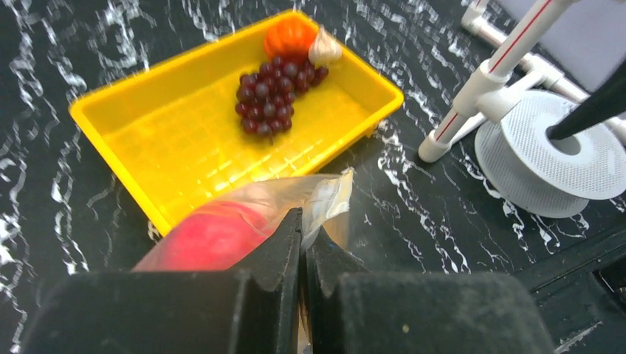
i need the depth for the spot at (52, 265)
about 34.0 cm

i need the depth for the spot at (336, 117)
about 50.7 cm

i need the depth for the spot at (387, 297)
about 3.2 cm

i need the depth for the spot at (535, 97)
about 51.3 cm

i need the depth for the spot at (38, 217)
about 36.2 cm

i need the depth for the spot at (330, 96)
about 52.7 cm

